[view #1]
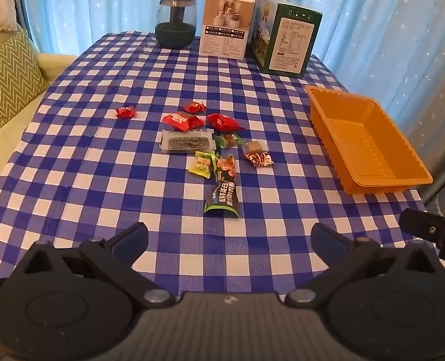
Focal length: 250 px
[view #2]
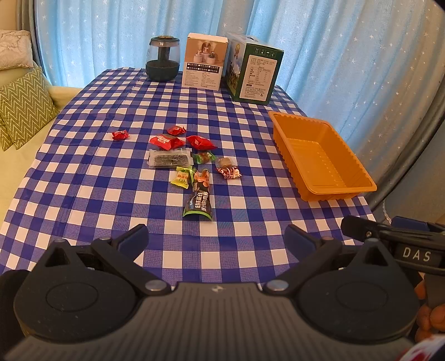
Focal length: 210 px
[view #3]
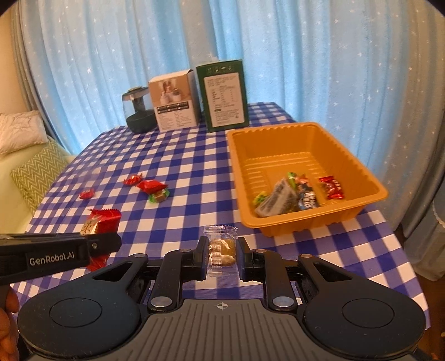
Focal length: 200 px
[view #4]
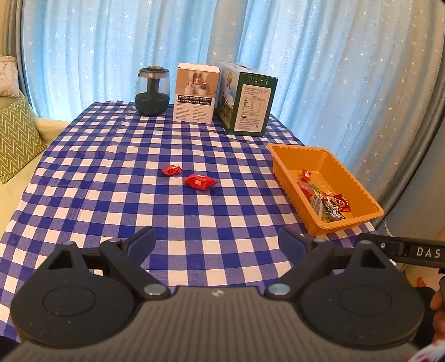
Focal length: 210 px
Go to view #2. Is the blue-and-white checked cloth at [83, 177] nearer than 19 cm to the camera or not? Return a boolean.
False
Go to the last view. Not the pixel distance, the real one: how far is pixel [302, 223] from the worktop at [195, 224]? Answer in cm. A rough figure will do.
22
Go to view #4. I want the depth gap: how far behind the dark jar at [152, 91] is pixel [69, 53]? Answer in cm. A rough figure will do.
14
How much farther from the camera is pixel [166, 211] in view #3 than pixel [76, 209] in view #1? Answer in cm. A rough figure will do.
7
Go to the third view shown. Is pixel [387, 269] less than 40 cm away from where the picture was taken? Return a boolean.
True
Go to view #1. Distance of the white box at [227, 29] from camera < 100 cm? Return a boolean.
True
